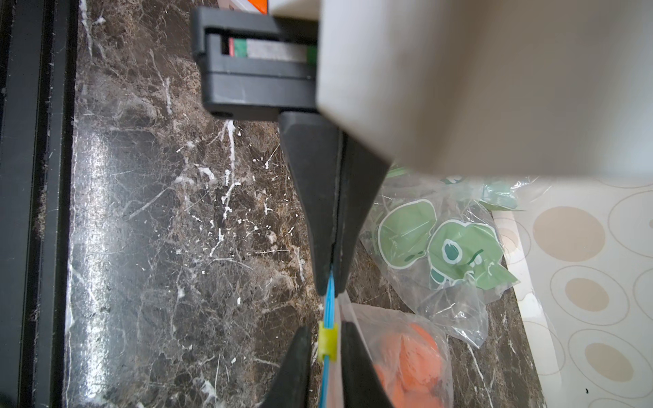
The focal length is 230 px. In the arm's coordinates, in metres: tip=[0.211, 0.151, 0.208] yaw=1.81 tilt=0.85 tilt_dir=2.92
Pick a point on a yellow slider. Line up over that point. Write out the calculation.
Yellow slider: at (328, 341)
Where the gripper would land: (327, 332)
Offset right in the image ≈ -0.002 m
Offset up in the image ≈ -0.001 m
Image right, in the arm's axes = (cos(yaw), sin(yaw)) = (cos(1.81), sin(1.81)) = (-0.237, 0.972)
Image up, in the arm's axes = (-sin(yaw), cos(yaw)) = (-0.972, -0.237)
Move = offset right × image right + offset up × image up = -0.002 × (-0.237, 0.972) + (-0.001) × (-0.972, -0.237) = (0.001, -0.002) m
Target = tip + move = (0.211, 0.151) + (0.001, -0.002) = (0.212, 0.149) m
Length of the move = √(0.001² + (-0.002)²) = 0.002 m
Lined up before moving (within 0.02 m)? 0.002 < 0.02, so yes
